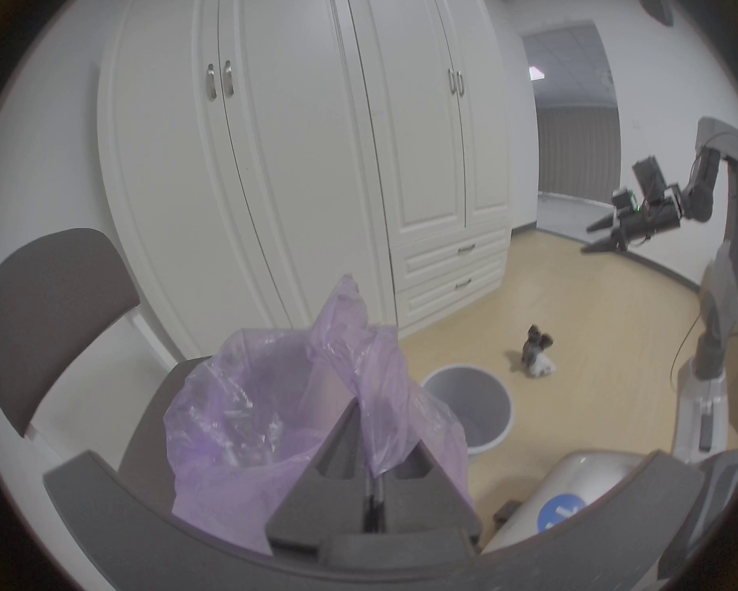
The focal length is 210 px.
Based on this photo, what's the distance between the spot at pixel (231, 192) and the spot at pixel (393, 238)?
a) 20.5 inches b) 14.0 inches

a

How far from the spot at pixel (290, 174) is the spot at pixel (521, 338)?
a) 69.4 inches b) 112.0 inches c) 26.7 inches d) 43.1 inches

d

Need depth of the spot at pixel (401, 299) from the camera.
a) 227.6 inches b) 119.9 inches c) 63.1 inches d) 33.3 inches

d

